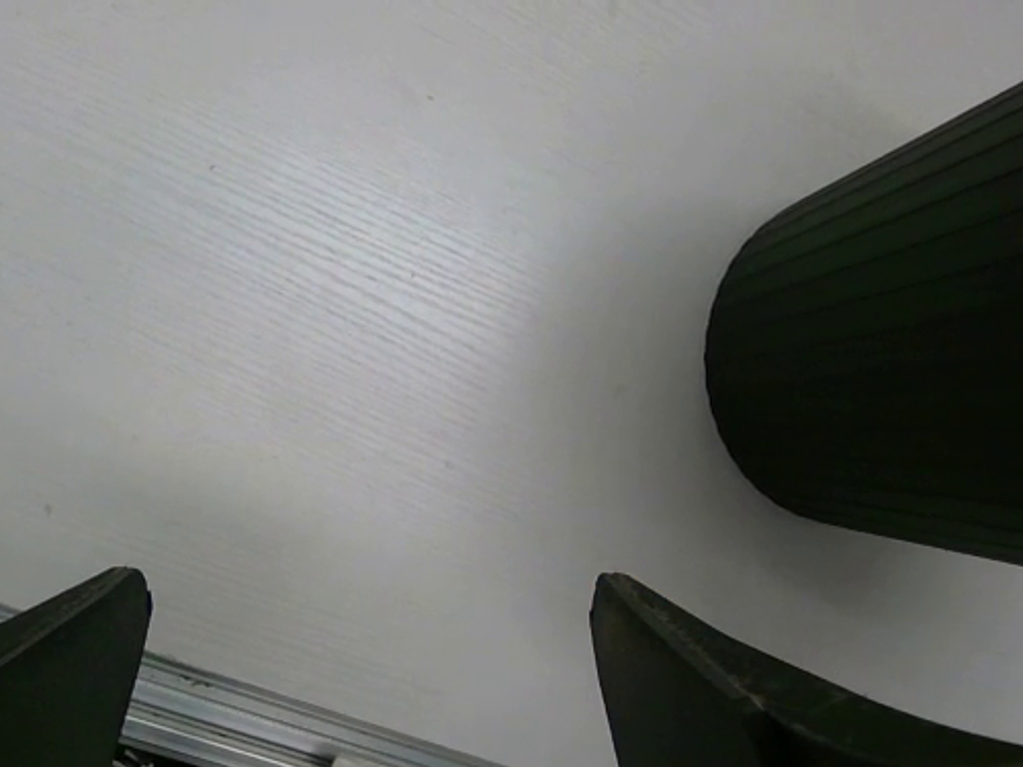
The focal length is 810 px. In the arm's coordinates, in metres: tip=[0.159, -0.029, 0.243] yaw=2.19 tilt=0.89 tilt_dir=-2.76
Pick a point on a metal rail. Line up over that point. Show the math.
Metal rail: pixel (211, 720)
Spot straight below the gripper: (246, 518)
Gap right in the picture ≈ -0.016 m
Gap up in the picture ≈ -0.095 m
Picture right, in the arm's axes = (cos(yaw), sin(yaw)) = (cos(2.19), sin(2.19)) = (-0.580, 0.814)
Picture up, in the arm's axes = (-sin(yaw), cos(yaw)) = (-0.814, -0.580)
Move = gap right * picture right + gap up * picture up = -0.016 * (-0.580, 0.814) + (-0.095) * (-0.814, -0.580) = (0.087, 0.042) m
Goal = tip + move = (0.159, -0.029) + (0.087, 0.042) = (0.246, 0.013) m
Distance to move = sqrt(0.087^2 + 0.042^2) = 0.097 m
Already lined up (within 0.02 m)? 0.097 >= 0.02, so no
